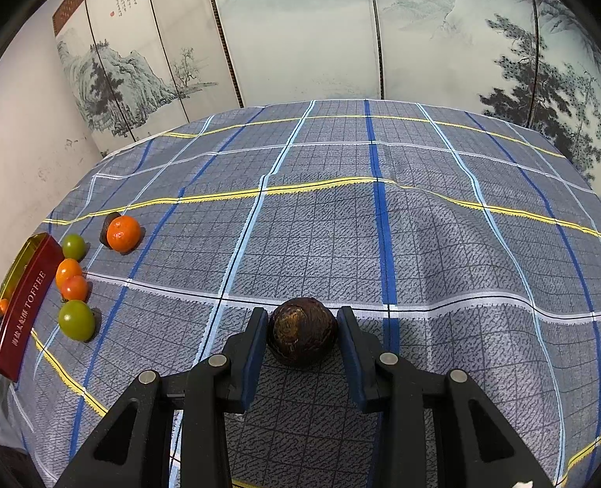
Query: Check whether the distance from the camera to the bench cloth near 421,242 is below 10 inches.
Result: Yes.
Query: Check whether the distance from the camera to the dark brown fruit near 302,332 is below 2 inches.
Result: No.
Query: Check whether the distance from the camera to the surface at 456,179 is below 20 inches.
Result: Yes.
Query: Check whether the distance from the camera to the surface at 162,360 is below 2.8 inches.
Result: No.
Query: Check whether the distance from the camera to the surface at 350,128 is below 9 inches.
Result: No.
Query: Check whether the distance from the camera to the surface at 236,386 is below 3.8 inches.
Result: Yes.
